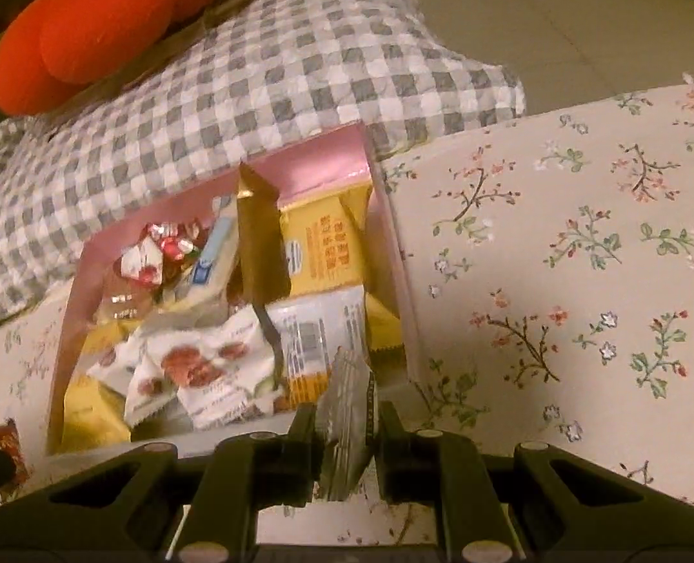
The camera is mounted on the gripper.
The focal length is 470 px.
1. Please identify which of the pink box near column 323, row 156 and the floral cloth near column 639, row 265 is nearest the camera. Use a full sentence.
Looking at the pink box near column 323, row 156 and the floral cloth near column 639, row 265, what sits nearer the lens is the floral cloth.
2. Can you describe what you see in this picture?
My gripper is holding a thin, shiny wrapper in front of a pink box of packaged snacks, which sits on a floral cloth beside a grey-and-white checked fabric item.
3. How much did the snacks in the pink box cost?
I can't tell what they cost from this photo.
